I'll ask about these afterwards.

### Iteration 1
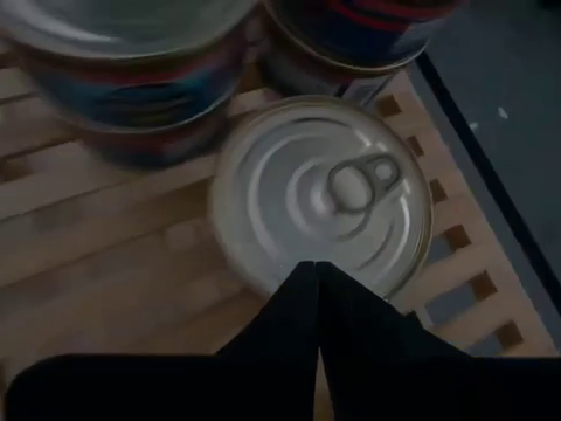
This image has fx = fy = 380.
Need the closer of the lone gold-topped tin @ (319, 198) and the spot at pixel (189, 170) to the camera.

lone gold-topped tin @ (319, 198)


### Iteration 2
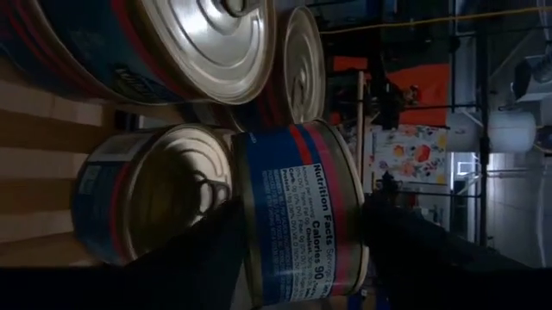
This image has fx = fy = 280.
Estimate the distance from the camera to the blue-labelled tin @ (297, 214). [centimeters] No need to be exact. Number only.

9

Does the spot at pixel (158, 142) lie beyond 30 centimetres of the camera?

no

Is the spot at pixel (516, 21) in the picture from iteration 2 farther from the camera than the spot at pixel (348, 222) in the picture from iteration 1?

yes

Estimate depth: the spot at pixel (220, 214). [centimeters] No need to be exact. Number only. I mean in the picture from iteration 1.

13

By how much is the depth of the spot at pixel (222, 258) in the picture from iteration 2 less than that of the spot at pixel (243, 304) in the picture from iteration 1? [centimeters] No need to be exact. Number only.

9

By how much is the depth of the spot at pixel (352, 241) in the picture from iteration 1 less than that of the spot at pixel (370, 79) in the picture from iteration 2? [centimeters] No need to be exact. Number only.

232

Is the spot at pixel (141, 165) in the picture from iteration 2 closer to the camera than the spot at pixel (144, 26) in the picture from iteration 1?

no

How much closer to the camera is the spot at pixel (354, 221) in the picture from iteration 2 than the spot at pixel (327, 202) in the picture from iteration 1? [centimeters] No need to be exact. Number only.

4

